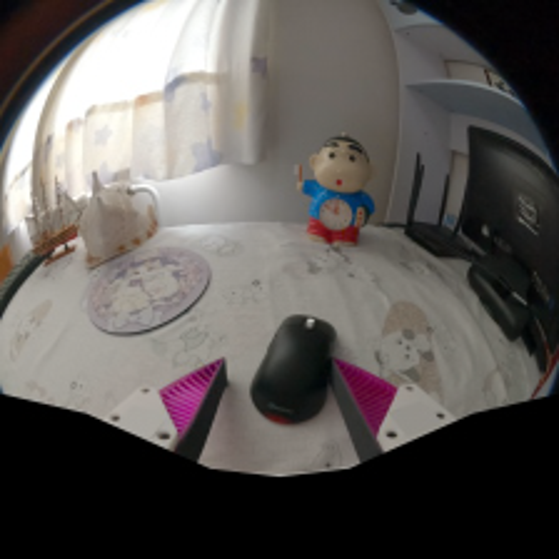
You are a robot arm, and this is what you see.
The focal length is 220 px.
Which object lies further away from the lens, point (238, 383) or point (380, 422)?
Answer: point (238, 383)
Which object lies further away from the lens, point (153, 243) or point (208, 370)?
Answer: point (153, 243)
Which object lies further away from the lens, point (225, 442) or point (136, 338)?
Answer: point (136, 338)
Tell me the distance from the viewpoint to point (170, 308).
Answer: approximately 26.0 cm
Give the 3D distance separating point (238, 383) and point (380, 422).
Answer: approximately 14.9 cm
